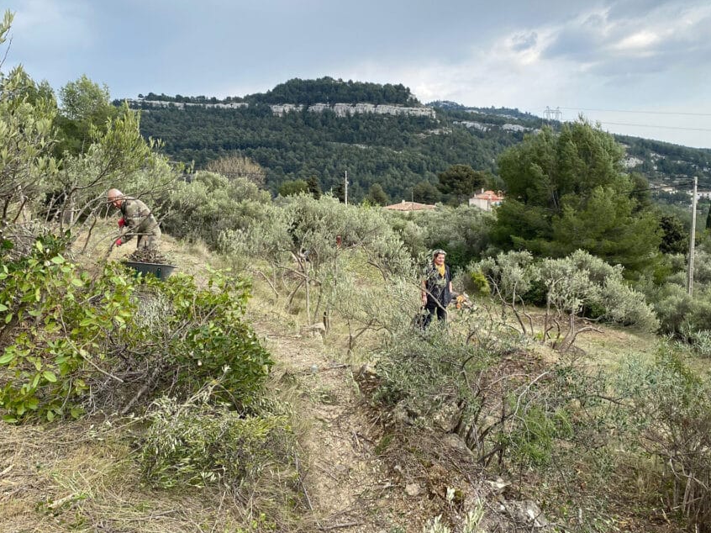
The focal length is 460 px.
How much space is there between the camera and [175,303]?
10.8 feet

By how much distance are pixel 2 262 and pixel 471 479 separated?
11.8ft

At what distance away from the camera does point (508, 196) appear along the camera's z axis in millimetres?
17121

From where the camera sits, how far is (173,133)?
59708mm

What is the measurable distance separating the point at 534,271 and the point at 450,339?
25.7ft

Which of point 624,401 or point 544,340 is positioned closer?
point 624,401

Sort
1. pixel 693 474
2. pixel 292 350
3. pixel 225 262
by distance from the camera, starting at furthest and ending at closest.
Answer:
pixel 225 262
pixel 292 350
pixel 693 474

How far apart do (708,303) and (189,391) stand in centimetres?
1218

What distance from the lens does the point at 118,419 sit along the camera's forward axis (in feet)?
9.53

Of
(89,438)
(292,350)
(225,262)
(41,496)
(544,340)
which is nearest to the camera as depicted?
(41,496)

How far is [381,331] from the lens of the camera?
5268mm

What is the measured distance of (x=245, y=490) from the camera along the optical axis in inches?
104

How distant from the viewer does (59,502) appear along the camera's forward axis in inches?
86.6

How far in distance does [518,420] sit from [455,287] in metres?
7.91

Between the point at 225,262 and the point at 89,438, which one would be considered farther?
the point at 225,262

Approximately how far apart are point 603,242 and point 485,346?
12840mm

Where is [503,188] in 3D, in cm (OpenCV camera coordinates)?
(579, -304, 1775)

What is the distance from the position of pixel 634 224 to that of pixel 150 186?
48.5ft

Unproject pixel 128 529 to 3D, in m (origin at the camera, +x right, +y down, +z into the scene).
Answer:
(-1.02, 1.17, 2.16)

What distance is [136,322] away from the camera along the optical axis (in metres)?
3.38

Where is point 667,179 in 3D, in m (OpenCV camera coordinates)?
(46.44, -12.96, 66.59)

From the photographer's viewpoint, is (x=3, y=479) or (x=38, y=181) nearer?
(x=3, y=479)

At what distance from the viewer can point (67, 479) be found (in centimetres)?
234
